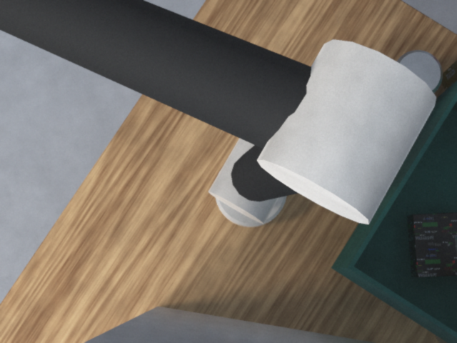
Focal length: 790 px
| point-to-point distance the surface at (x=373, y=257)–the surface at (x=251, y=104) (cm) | 70.3 |
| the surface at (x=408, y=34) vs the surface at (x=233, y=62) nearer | surface at (x=233, y=62) |
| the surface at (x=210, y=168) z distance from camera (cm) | 116.6 |
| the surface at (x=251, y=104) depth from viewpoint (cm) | 48.8 |
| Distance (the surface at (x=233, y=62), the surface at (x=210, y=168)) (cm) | 67.3 |
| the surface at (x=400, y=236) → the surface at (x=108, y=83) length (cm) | 89.6 |
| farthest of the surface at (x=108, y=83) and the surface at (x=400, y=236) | surface at (x=108, y=83) |
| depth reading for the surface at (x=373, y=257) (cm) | 114.3 |
